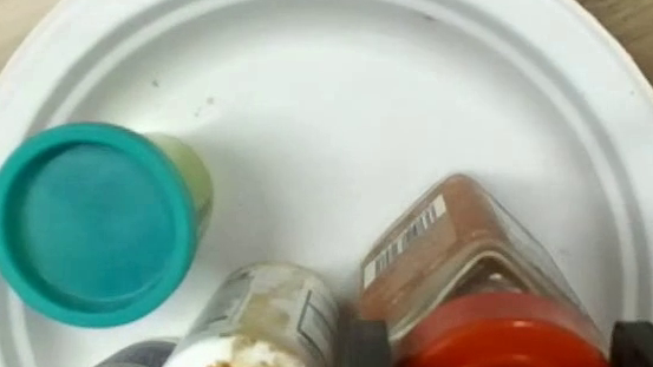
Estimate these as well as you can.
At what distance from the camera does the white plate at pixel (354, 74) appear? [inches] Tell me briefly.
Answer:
Roughly 9.9 inches.
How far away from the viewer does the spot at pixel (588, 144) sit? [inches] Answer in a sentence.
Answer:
Its depth is about 9.3 inches.
